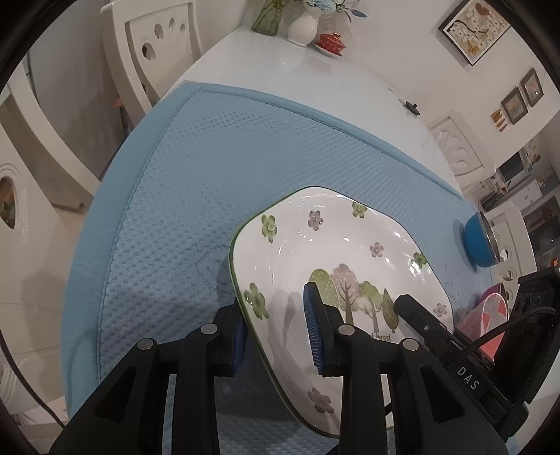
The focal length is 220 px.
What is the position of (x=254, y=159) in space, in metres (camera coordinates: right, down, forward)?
(-0.021, -0.065, 0.184)

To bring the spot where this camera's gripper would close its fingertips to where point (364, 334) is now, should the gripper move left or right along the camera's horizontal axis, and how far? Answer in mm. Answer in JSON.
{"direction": "right", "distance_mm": 35}

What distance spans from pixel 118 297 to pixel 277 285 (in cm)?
10.6

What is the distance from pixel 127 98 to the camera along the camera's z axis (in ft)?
0.684

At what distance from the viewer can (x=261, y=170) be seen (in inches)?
7.17

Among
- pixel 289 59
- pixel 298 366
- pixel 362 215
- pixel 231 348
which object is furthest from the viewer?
pixel 289 59

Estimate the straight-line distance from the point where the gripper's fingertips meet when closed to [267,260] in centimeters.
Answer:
1.9

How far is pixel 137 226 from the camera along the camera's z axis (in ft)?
0.408

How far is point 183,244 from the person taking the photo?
0.436ft

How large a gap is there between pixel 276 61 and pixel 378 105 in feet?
0.935

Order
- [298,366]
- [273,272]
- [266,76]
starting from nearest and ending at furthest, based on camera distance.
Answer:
[298,366]
[273,272]
[266,76]

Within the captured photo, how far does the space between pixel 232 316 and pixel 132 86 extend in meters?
0.324

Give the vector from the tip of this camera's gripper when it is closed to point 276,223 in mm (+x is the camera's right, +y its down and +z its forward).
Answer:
(-1, -41, 18)

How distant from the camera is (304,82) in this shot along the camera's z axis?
13.50 inches

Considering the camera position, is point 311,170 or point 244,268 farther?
point 311,170

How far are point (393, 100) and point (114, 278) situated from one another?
0.829 m

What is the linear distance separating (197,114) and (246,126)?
5.3cm

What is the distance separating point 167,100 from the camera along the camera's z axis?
0.595 feet

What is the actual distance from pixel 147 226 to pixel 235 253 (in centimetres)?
6.9

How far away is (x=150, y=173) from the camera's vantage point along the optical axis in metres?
0.142

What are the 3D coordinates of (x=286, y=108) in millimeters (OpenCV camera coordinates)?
(11, -155, 236)

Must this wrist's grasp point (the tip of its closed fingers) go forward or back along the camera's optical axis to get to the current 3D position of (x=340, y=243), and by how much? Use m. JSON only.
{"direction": "forward", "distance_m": 0.043}

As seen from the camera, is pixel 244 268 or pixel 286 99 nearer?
pixel 244 268

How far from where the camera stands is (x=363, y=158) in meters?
0.251

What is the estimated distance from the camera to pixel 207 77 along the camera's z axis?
251 mm

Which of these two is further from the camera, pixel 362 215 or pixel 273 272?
pixel 362 215

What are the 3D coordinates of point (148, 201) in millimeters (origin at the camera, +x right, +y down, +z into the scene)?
(-94, -22, 134)
